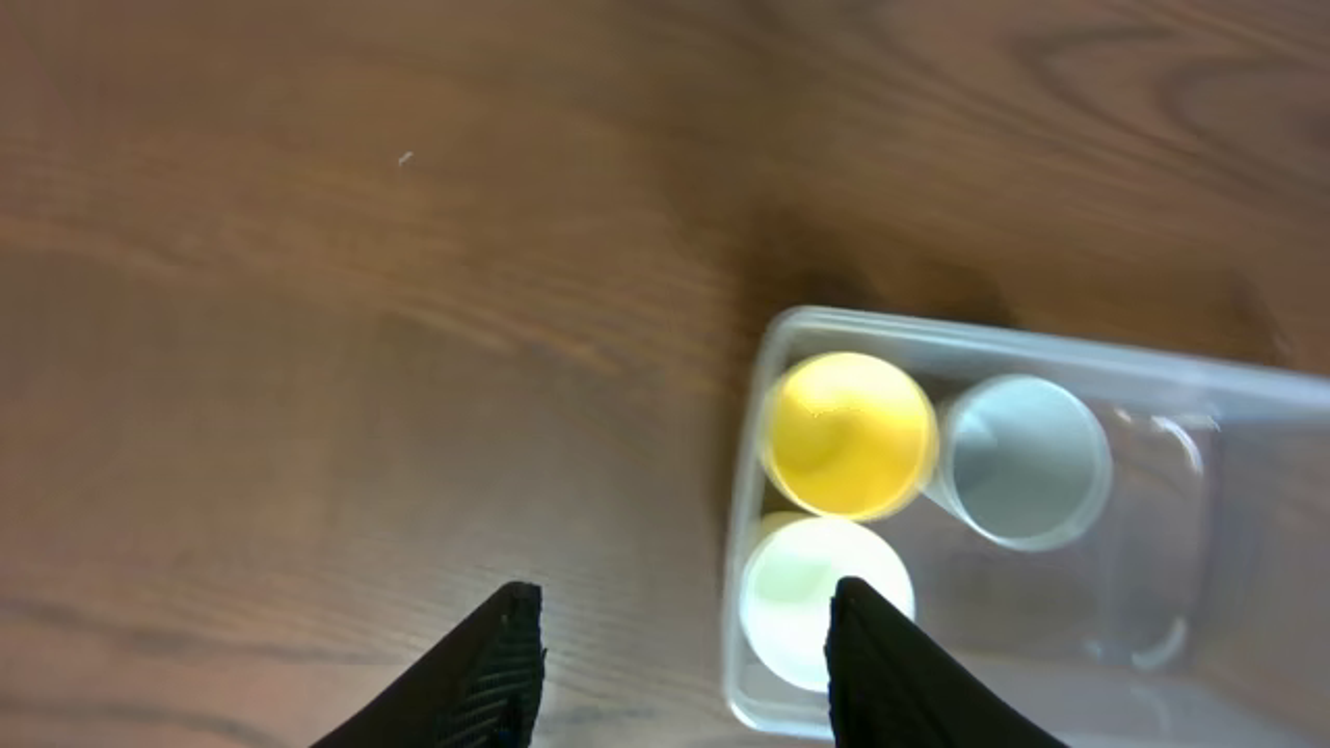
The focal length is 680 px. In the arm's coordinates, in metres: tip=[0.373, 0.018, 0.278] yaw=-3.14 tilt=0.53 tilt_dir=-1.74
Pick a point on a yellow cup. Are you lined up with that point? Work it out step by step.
Yellow cup: pixel (846, 414)
Spot straight below the gripper: (618, 467)
Error right in the image ≈ 0.127 m
Error up in the image ≈ 0.032 m
Image right, in the arm's axes = (cos(yaw), sin(yaw)) = (cos(-3.14), sin(-3.14)) = (-1.000, -0.002)
Image up, in the arm's axes = (-sin(yaw), cos(yaw)) = (0.002, -1.000)
Move = error right × image right + error up × image up = 0.127 × (-1.000, -0.002) + 0.032 × (0.002, -1.000) = (-0.127, -0.032) m
Target = tip + move = (0.373, 0.018) + (-0.127, -0.032) = (0.246, -0.014) m
Distance to move = √((-0.127)² + (-0.032)²) = 0.131 m
Lined up (within 0.02 m)? 0.131 ≥ 0.02, so no
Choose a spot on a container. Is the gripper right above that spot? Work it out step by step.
Container: pixel (1144, 632)
Spot straight below the gripper: (618, 467)
Error right in the image ≈ 0.317 m
Error up in the image ≈ -0.098 m
Image right, in the arm's axes = (cos(yaw), sin(yaw)) = (cos(-3.14), sin(-3.14)) = (-1.000, -0.002)
Image up, in the arm's axes = (-sin(yaw), cos(yaw)) = (0.002, -1.000)
Move = error right × image right + error up × image up = 0.317 × (-1.000, -0.002) + (-0.098) × (0.002, -1.000) = (-0.317, 0.097) m
Target = tip + move = (0.373, 0.018) + (-0.317, 0.097) = (0.056, 0.115) m
Distance to move = √((-0.317)² + 0.097²) = 0.332 m
Lined up (within 0.02 m)? 0.332 ≥ 0.02, so no
